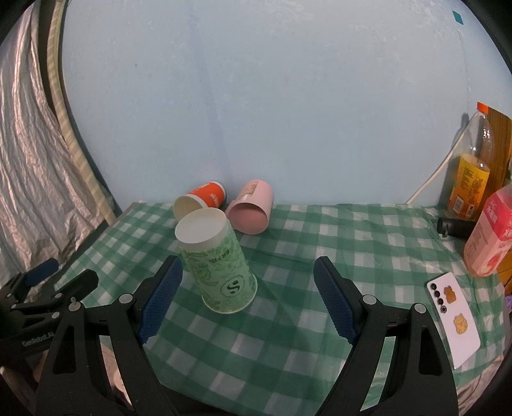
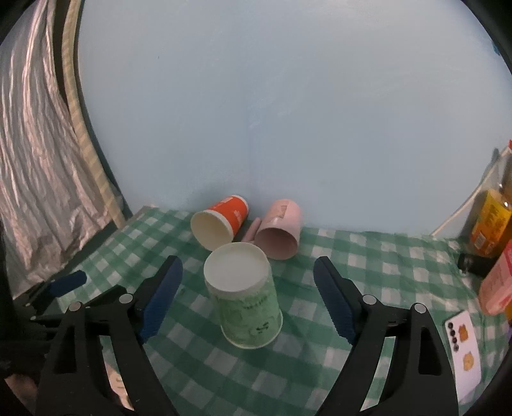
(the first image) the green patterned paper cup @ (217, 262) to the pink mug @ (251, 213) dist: 18.6 centimetres.
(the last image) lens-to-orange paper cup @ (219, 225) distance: 34.7 centimetres.
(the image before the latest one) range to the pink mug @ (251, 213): 37.9 centimetres.
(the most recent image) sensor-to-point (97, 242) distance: 53.4 centimetres.
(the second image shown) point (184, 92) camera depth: 33.8 centimetres.
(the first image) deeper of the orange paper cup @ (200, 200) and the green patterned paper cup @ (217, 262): The orange paper cup.
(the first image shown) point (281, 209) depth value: 43.1 centimetres.
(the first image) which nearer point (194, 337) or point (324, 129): Point (194, 337).
